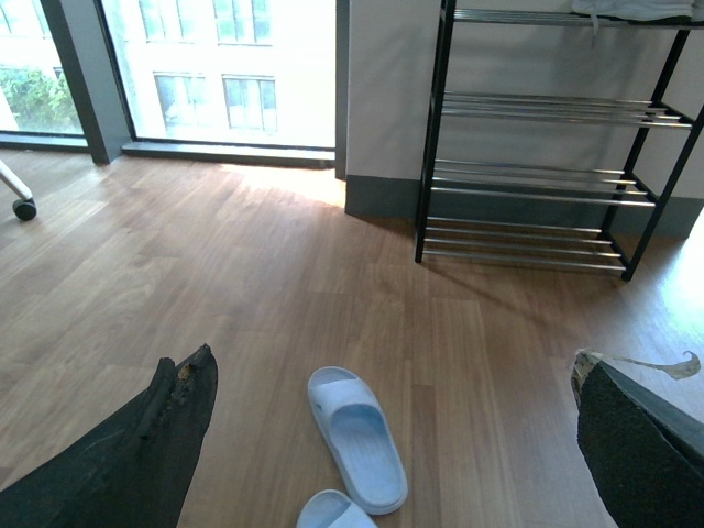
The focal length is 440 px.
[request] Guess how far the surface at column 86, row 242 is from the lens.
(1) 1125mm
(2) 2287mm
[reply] (1) 1125mm
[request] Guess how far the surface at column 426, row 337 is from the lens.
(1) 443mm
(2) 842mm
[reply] (2) 842mm
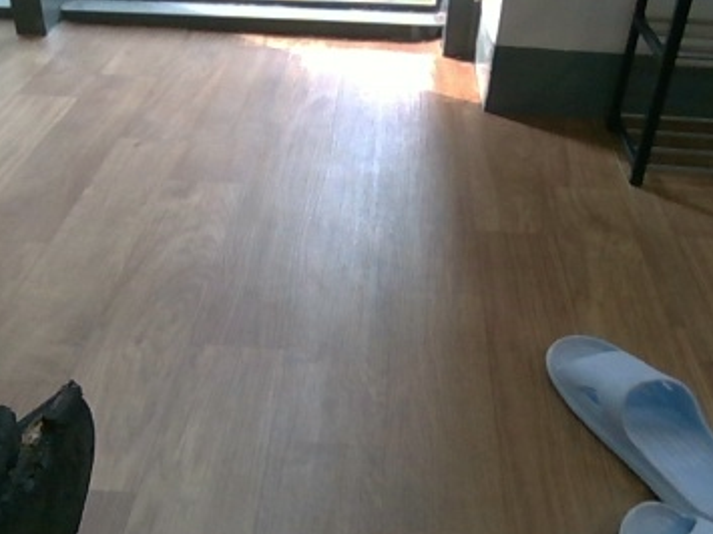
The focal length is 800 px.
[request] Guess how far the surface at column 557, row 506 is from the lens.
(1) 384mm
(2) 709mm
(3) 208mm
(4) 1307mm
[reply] (2) 709mm
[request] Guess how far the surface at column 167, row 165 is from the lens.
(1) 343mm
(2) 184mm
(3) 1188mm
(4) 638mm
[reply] (3) 1188mm
